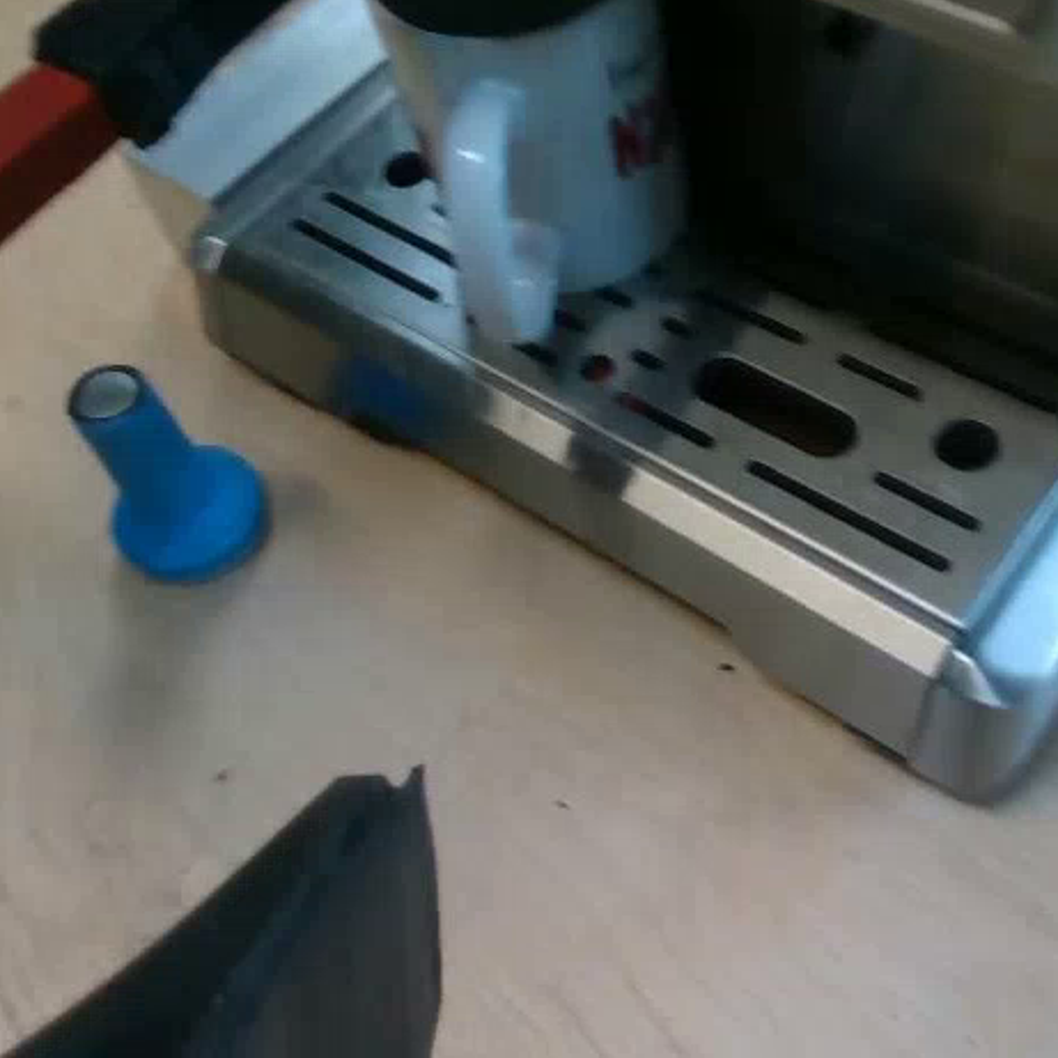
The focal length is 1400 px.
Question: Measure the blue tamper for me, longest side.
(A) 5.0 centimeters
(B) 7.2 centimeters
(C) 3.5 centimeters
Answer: (B)

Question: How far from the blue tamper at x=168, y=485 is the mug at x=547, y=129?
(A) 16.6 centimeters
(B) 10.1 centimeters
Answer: (A)

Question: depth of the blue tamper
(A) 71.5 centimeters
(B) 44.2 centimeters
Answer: (B)

